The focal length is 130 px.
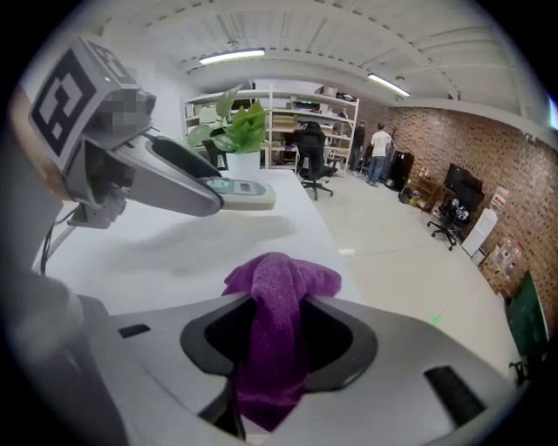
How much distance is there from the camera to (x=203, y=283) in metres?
0.117

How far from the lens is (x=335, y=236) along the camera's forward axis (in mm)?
1381

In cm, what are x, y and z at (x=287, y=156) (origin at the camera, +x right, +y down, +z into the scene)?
(17.4, -174.9, 311.0)

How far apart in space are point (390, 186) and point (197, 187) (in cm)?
427.9

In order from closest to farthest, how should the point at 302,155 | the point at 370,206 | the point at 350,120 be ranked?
the point at 302,155, the point at 370,206, the point at 350,120

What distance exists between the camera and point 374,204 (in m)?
2.058

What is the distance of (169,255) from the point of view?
13.9 centimetres

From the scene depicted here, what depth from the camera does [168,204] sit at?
8.6 centimetres

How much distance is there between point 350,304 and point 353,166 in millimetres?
4197

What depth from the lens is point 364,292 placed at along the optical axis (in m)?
0.877

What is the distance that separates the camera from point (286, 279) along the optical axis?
0.096 metres

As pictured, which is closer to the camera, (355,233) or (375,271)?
(375,271)

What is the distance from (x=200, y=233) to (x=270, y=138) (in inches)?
118.64

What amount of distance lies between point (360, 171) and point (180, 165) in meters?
4.761

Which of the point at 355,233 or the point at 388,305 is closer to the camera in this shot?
the point at 388,305

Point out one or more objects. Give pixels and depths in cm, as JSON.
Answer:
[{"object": "purple cloth", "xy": [274, 327], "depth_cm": 7.9}]

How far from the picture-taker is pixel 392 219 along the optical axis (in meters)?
1.725

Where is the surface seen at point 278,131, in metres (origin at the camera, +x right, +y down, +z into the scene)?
(-0.040, -2.023, 2.471)
